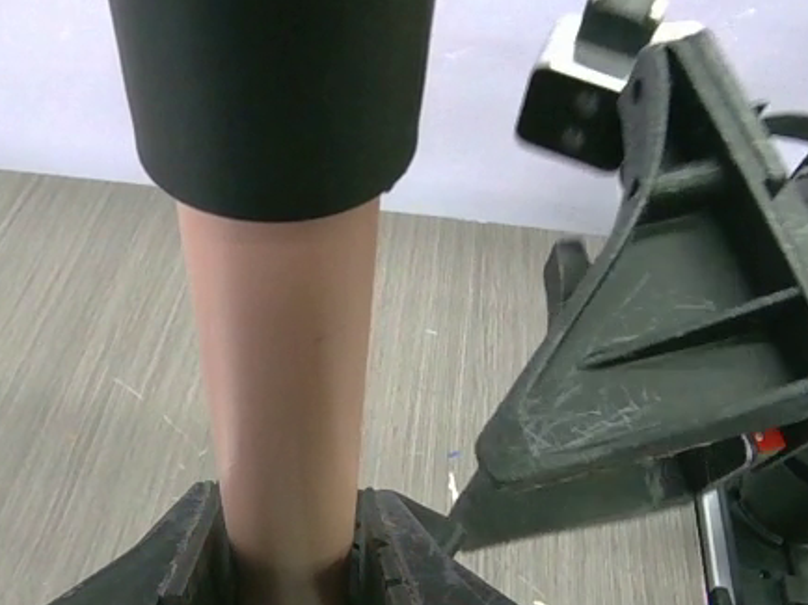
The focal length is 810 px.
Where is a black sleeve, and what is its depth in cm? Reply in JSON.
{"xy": [272, 43], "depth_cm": 6.4}
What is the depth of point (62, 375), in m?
0.584
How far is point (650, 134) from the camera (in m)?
0.195
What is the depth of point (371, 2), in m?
0.063
